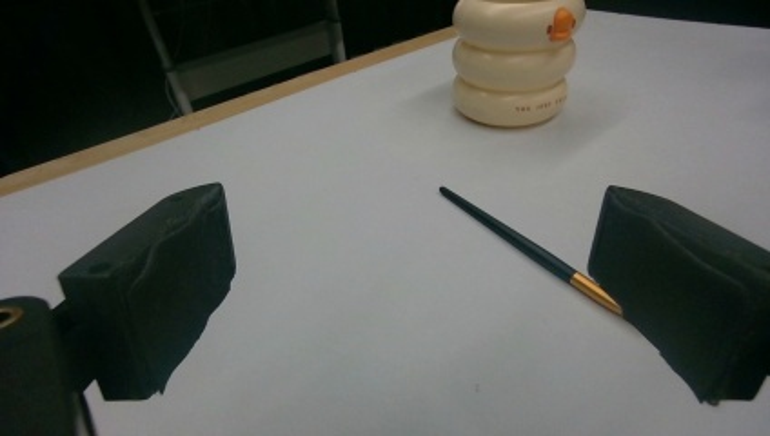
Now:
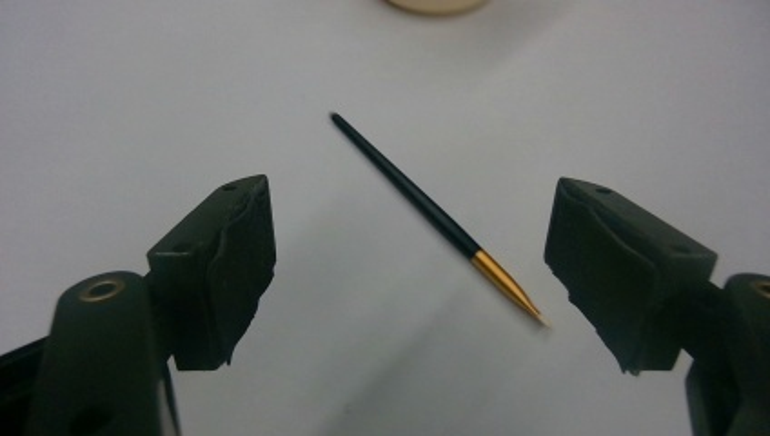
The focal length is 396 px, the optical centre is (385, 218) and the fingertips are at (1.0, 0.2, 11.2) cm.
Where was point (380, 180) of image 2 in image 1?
[480, 229]
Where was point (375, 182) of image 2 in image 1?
[477, 229]
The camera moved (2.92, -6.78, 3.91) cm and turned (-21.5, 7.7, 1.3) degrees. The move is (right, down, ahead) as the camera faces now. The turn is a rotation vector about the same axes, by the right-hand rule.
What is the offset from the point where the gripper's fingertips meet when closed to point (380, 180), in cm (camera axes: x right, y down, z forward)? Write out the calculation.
Match in image 1: (480, 229)
Lens distortion: small
Corrected for the turn = (480, 229) rotated by (21.5, -7.7, -1.3) degrees = (427, 74)
Disparity in y = 74 − 180 = -106 px
Pixels from centre = 74 − 218 = -144 px
Depth = (focal length × move down − pixels from centre × move ahead) / disparity = (396 × (-6.78) − (-144) × 3.91) / (-106) = (-2684.88 − (-563.04)) / (-106) = -2121.84 / (-106) = 20.0 cm
Right of the camera = (x − centre x) × depth / focal length = (380 − 385) × 20.0 / 396 = -0.3 cm
Down from the camera = (y − centre y) × depth / focal length = (180 − 218) × 20.0 / 396 = -1.9 cm
From the fingertips = (right, down, depth) − fingertips = (-0.3, -1.9, 20.0) − (1.0, 0.2, 11.2) = (-1.3, -2.1, 8.8) cm
Between the fingers? no
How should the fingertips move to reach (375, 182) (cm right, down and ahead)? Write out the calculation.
Match in image 1: (477, 229)
Lens distortion: small
Corrected for the turn = (477, 229) rotated by (21.5, -7.7, -1.3) degrees = (424, 74)
Disparity in y = 74 − 182 = -108 px
Pixels from centre = 74 − 218 = -144 px
Depth = (focal length × move down − pixels from centre × move ahead) / disparity = (396 × (-6.78) − (-144) × 3.91) / (-108) = (-2684.88 − (-563.04)) / (-108) = -2121.84 / (-108) = 19.6 cm
Right of the camera = (x − centre x) × depth / focal length = (375 − 385) × 19.6 / 396 = -0.5 cm
Down from the camera = (y − centre y) × depth / focal length = (182 − 218) × 19.6 / 396 = -1.8 cm
From the fingertips = (right, down, depth) − fingertips = (-0.5, -1.8, 19.6) − (1.0, 0.2, 11.2) = (-1.5, -2.0, 8.4) cm
Between the fingers? no
